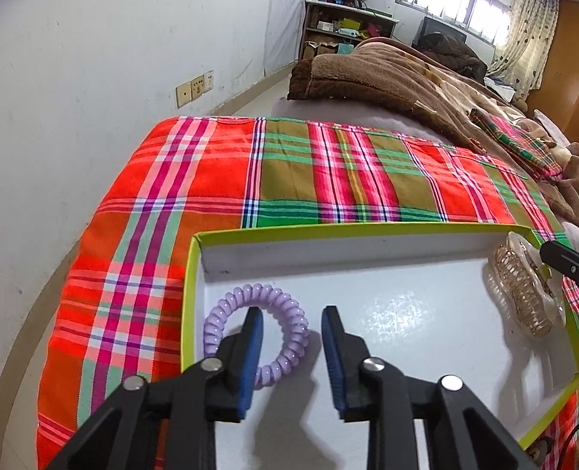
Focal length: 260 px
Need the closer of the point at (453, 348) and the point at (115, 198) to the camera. The point at (453, 348)
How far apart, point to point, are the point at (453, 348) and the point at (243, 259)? 5.4 inches
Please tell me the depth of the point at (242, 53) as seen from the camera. 43.6 inches
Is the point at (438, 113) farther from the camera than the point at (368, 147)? Yes
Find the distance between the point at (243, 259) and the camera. 5.4 inches
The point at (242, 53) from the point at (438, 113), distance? 45.2 inches
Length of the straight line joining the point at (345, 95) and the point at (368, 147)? 6.3 inches
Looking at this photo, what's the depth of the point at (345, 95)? 13.7 inches
